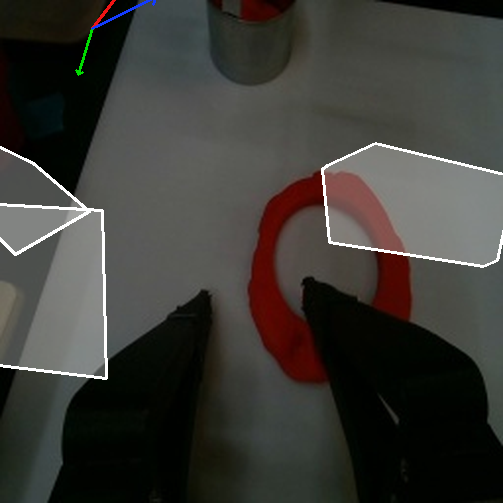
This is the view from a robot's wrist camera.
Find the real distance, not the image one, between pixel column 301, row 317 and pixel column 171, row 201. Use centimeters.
Approximately 7.5 centimeters

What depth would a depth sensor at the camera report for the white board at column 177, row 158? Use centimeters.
Approximately 15.9 centimeters

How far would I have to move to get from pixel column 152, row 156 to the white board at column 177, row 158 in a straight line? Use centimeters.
Approximately 1.3 centimeters

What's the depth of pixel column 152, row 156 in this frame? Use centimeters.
Approximately 16.0 centimeters

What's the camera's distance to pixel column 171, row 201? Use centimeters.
Approximately 15.2 centimeters

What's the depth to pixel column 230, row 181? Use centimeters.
Approximately 15.6 centimeters

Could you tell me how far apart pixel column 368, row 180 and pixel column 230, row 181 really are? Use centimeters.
Approximately 7.1 centimeters

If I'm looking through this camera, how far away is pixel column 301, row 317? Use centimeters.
Approximately 13.7 centimeters

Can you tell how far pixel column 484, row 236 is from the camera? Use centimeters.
Approximately 15.0 centimeters

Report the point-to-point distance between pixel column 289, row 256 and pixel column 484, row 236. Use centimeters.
Approximately 9.8 centimeters

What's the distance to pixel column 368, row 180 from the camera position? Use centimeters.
Approximately 15.8 centimeters

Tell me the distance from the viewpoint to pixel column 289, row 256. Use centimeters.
Approximately 14.5 centimeters

